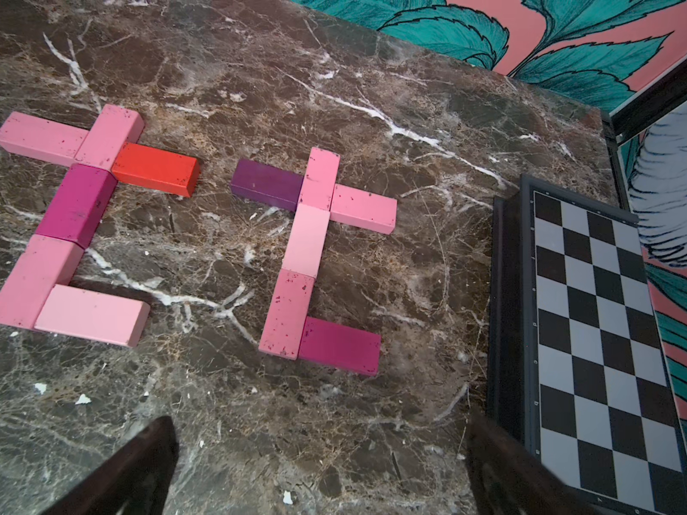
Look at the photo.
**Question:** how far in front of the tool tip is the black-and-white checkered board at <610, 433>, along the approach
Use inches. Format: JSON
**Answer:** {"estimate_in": 2.9}

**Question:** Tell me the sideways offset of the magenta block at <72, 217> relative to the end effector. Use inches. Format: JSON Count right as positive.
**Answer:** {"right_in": -7.3}

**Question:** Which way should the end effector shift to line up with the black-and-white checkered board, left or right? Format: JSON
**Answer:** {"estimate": "right"}

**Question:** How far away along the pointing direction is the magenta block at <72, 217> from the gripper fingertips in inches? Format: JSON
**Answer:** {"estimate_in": 5.7}

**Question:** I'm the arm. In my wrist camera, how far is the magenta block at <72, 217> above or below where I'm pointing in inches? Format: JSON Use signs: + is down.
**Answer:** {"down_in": -0.8}

